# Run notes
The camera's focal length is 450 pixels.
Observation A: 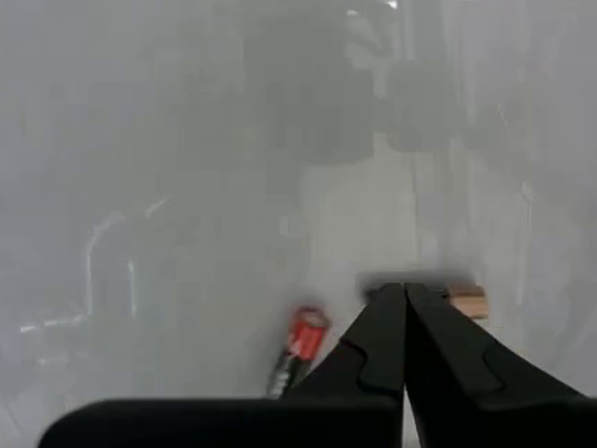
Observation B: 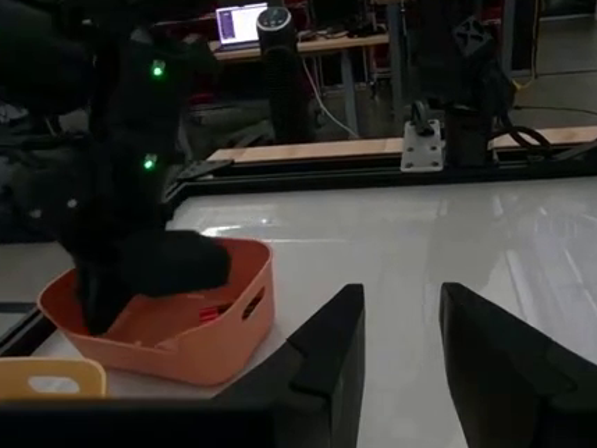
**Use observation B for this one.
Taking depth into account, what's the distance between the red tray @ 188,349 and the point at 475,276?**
Roughly 224 mm.

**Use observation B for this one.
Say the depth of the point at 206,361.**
About 303 mm.

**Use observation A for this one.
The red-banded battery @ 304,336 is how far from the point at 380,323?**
Roughly 102 mm in a straight line.

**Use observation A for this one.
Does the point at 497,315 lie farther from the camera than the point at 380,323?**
Yes

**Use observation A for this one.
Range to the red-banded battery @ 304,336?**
Roughly 178 mm from the viewpoint.

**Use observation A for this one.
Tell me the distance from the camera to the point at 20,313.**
Roughly 184 mm.

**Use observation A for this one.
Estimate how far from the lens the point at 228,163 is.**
Looks like 161 mm.

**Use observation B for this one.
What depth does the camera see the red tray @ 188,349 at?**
Close to 295 mm.

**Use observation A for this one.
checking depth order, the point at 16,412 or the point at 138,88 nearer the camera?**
The point at 138,88 is the nearer one.

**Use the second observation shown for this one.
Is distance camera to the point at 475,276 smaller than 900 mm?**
Yes

